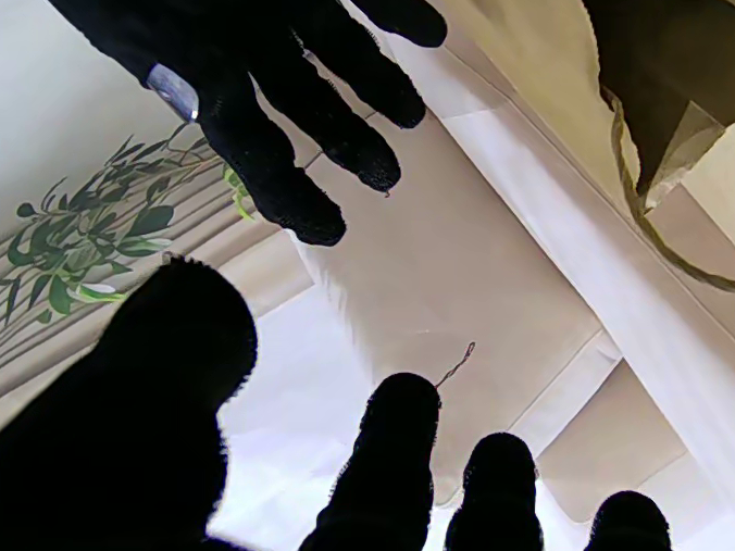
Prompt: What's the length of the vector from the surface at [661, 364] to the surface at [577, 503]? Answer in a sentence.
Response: The surface at [661, 364] and the surface at [577, 503] sit about 15.0 cm from each other.

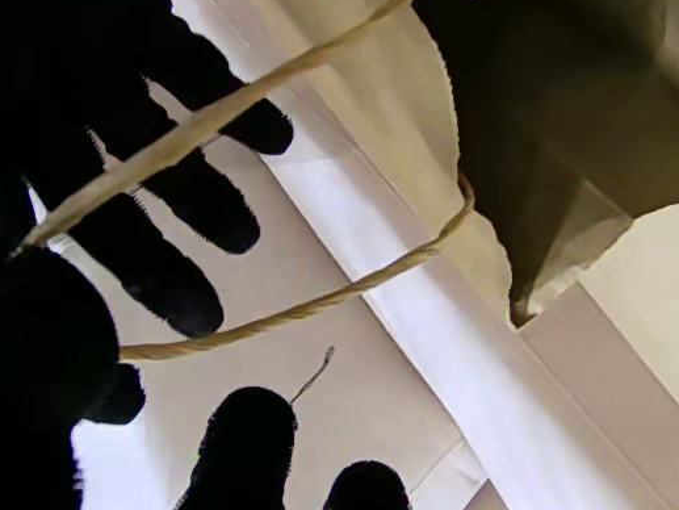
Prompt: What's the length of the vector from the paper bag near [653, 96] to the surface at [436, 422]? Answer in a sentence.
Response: The paper bag near [653, 96] and the surface at [436, 422] sit about 36.7 cm from each other.

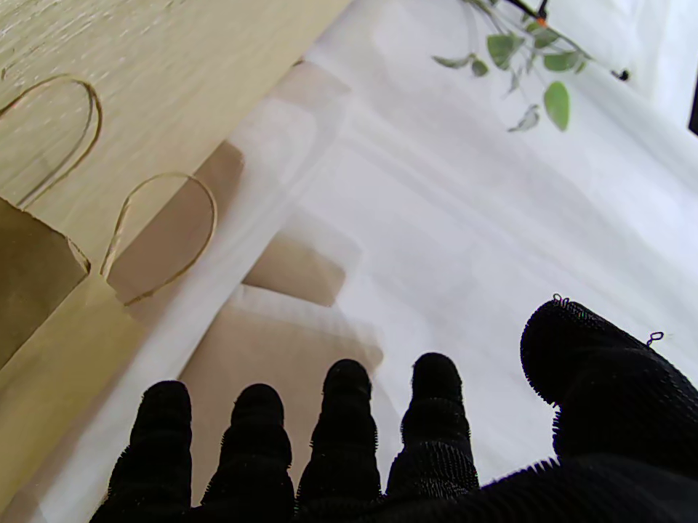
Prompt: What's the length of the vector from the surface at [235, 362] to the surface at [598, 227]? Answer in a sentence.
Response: The surface at [235, 362] and the surface at [598, 227] sit about 74.0 cm from each other.

